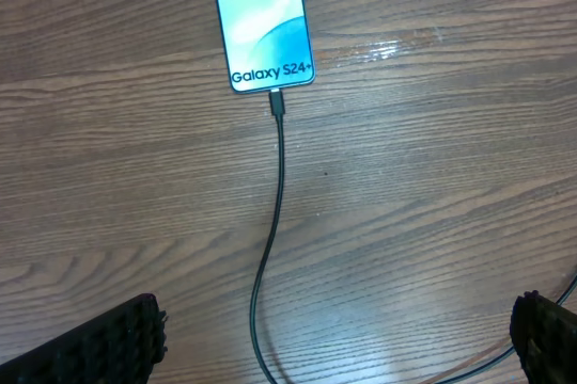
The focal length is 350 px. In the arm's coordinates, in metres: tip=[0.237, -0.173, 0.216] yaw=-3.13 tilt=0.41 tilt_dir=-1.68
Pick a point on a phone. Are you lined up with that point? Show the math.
Phone: at (264, 28)
Spot straight below the gripper: (316, 217)
Gap right in the image: about -0.046 m
Gap up in the image: about 0.166 m
Image right, in the arm's axes = (cos(yaw), sin(yaw)) = (cos(-3.13), sin(-3.13)) = (-1.000, -0.012)
Image up, in the arm's axes = (-sin(yaw), cos(yaw)) = (0.012, -1.000)
Move = gap right * image right + gap up * image up = -0.046 * (-1.000, -0.012) + 0.166 * (0.012, -1.000) = (0.048, -0.165) m
New position = tip + move = (0.237, -0.173) + (0.048, -0.165) = (0.285, -0.338) m
Distance to move = sqrt(0.048^2 + (-0.165)^2) = 0.172 m
Lined up (within 0.02 m)? 0.172 >= 0.02, so no
